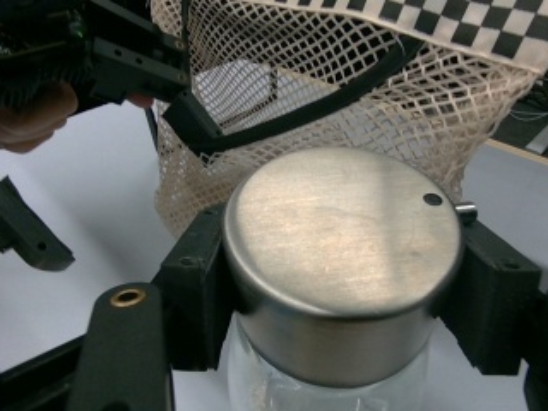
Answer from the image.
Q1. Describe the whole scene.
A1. Black gripper jaws hold a clear container by its round, silver-coloured metal lid above a pale surface. Behind it is a beige mesh bag with a black-and-white checkered band, and another black gripper is at the bag's left side. Part of a person's hand shows at the left edge.

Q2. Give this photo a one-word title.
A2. Gripping

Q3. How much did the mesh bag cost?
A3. I can't tell the bag's price from a photo.

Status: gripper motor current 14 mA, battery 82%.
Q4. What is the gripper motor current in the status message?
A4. 14 mA

Q5. In terms of distance to the camera, which is greater: pixel x=225, y=120 or the round metal lid near x=343, y=232?
A5. pixel x=225, y=120

